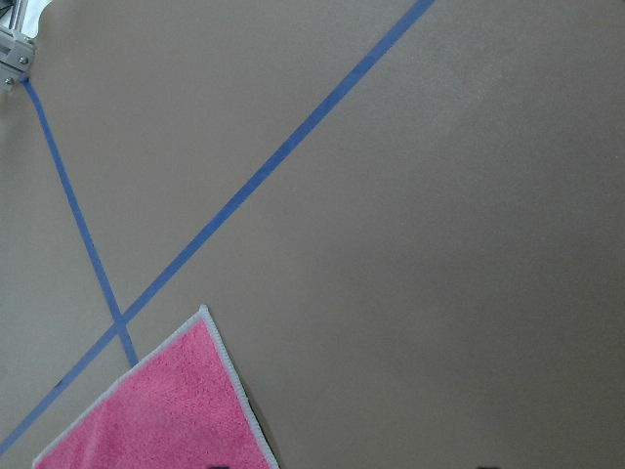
**Question:** camera to pixel (372,327) distance pls
Roughly is fine. Use a full sentence.
**Answer:** Measured from the camera, pixel (372,327) is 26 cm away.

**Question:** camera to pixel (427,92) distance pls
Roughly is fine. Use a full sentence.
**Answer:** Measured from the camera, pixel (427,92) is 27 cm away.

**Question:** camera to pixel (291,271) distance pls
Roughly is fine. Use a full sentence.
**Answer:** Measured from the camera, pixel (291,271) is 30 cm away.

**Question:** camera to pixel (159,323) distance pls
Roughly is fine. Use a full sentence.
**Answer:** Measured from the camera, pixel (159,323) is 35 cm away.

**Question:** camera to pixel (605,109) distance pls
Roughly is fine. Use a full sentence.
**Answer:** Measured from the camera, pixel (605,109) is 22 cm away.

**Question:** camera to pixel (461,64) distance pls
Roughly is fine. Use a full sentence.
**Answer:** Measured from the camera, pixel (461,64) is 26 cm away.

**Question:** what depth is pixel (179,357) at
Roughly is fine. Use a full sentence.
**Answer:** The distance from the camera to pixel (179,357) is 33 cm.

